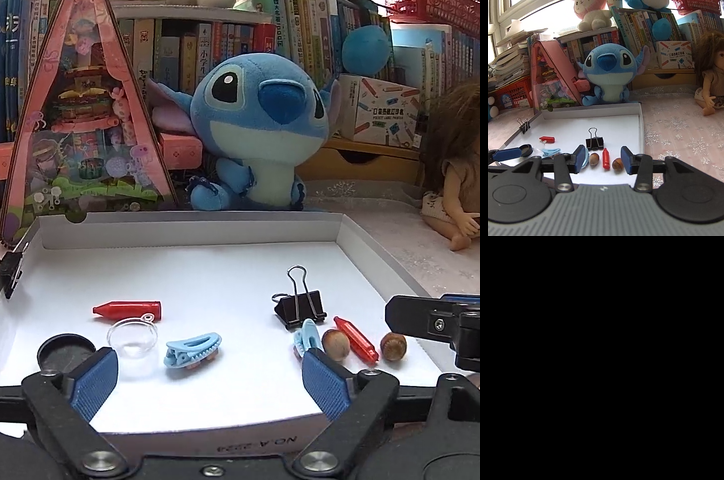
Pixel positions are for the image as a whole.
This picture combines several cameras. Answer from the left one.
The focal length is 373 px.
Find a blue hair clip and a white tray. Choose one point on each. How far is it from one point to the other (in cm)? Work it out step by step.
Blue hair clip: at (192, 349), depth ≈ 20.8 cm
White tray: at (195, 236), depth ≈ 34.4 cm
Gap in the image plane ≈ 7.4 cm
Depth gap = 34.4 − 20.8 = 13.6 cm
Straight-line distance = √(gap in the image plane² + depth gap²) = √(7.4² + 13.6²) = 15.5 cm
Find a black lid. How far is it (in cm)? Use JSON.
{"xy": [66, 352], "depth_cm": 19.6}
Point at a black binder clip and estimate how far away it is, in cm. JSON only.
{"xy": [299, 306], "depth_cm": 25.6}
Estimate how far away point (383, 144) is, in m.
0.493
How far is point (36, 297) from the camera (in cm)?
25.8
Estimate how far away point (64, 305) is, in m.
0.253
